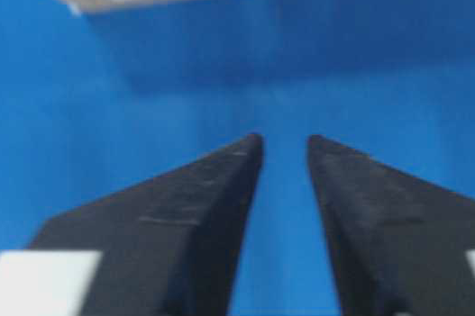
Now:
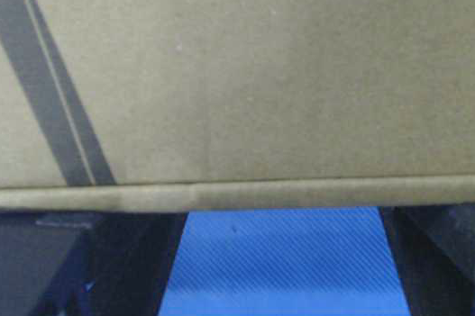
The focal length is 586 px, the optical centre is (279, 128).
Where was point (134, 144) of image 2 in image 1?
out of view
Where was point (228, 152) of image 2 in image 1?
out of view
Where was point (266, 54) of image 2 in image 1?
out of view
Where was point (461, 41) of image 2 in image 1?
out of view
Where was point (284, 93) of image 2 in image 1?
out of view
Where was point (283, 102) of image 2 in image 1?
out of view
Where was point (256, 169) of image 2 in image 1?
out of view
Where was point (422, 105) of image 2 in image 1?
out of view
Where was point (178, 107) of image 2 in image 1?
out of view
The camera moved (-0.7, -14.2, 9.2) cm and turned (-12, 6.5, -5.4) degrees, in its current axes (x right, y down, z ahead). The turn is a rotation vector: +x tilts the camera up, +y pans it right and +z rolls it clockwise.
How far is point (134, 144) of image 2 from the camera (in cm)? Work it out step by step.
Same point in image 1: out of view, so can't triangulate
Depth ~ 9.1 cm
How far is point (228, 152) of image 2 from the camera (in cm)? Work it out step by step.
Same point in image 1: out of view, so can't triangulate
Depth ~ 9.1 cm
